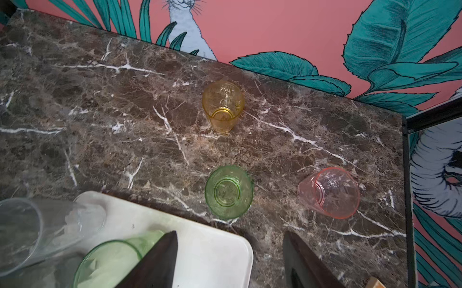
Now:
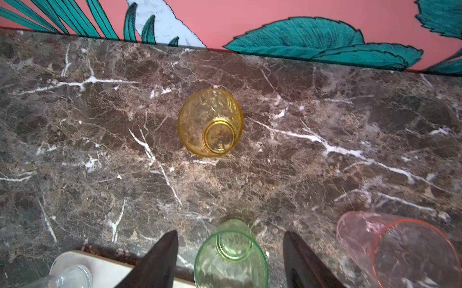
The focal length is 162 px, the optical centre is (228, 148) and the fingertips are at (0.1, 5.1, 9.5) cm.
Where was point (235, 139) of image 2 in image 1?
[233, 123]
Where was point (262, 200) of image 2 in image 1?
[248, 166]
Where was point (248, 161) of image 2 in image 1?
[241, 139]
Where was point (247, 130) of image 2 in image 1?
[242, 119]
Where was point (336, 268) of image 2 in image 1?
[296, 216]
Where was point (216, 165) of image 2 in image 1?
[218, 139]
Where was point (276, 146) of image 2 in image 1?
[261, 131]
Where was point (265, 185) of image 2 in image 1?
[252, 156]
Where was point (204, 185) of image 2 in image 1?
[207, 152]
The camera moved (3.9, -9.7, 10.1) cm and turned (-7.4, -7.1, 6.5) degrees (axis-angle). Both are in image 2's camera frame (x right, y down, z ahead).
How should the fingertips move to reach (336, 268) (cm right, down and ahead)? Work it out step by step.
Match in image 1: (296, 216)
Lens distortion: small
Corrected for the turn = (296, 216) rotated by (7.4, 7.1, -6.5) degrees = (324, 187)
Parallax in y = 187 - 268 = -81 px
Pixels from centre = 187 - 148 = 39 px
Depth = (focal length * move down - pixels from centre * move ahead) / parallax = (162 * (-9.7) - 39 * 10.1) / (-81) = (-1571.4 - 393.9) / (-81) = -1965.3 / (-81) = 24.3 cm
Right of the camera ≈ 16.3 cm
Down from the camera ≈ 16.9 cm
From the fingertips = (right, down, depth) - fingertips = (16.3, 16.9, 24.3) - (0.1, 5.1, 9.5) = (16.2, 11.8, 14.8) cm
If I closed now, would that point be between the fingertips? no
